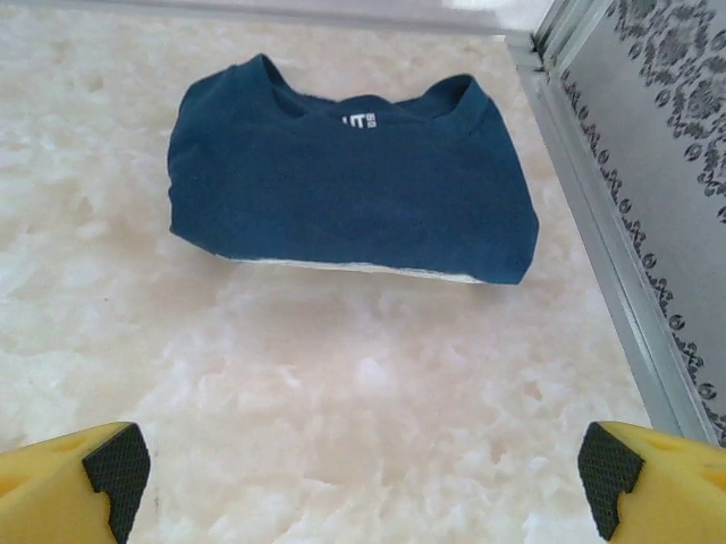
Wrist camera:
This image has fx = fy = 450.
<question>Measure the inside-out t-shirt at (x=352, y=181) for me, longest side. Answer in a sentence.</question>
<answer>The estimate for the length of the inside-out t-shirt at (x=352, y=181) is 23.8 centimetres.</answer>
<question>Is the frame rail at (x=590, y=226) nearer the camera than the inside-out t-shirt at (x=352, y=181), or is it the reverse? Answer in a sentence.</question>
<answer>Of the frame rail at (x=590, y=226) and the inside-out t-shirt at (x=352, y=181), the one in front from the camera's view is the inside-out t-shirt.</answer>
